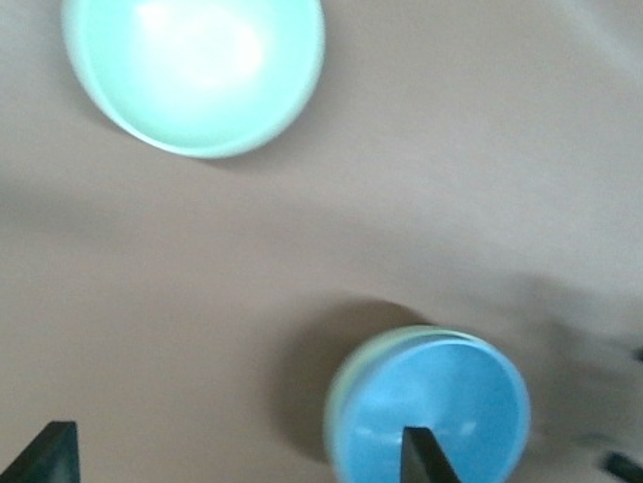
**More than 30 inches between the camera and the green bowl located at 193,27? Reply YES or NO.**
NO.

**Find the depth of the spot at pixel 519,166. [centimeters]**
Approximately 41.2 centimeters.

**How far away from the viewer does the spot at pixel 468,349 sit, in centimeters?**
Approximately 38.4 centimeters.

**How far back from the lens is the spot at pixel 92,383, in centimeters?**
Approximately 37.6 centimeters.

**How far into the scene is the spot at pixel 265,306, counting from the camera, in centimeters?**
Approximately 39.2 centimeters.

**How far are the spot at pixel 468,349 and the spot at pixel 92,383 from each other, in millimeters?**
Approximately 264 millimeters.

